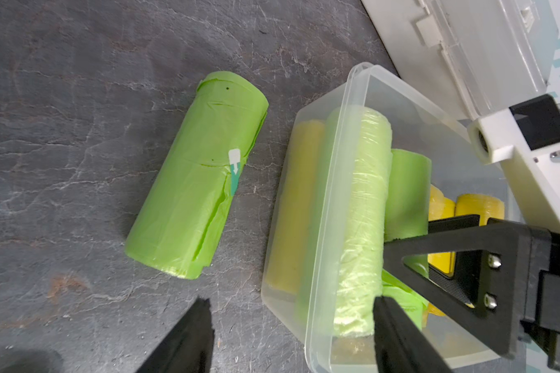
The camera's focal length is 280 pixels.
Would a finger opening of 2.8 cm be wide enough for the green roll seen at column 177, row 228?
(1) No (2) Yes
(1) No

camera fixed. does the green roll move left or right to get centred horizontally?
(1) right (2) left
(1) right

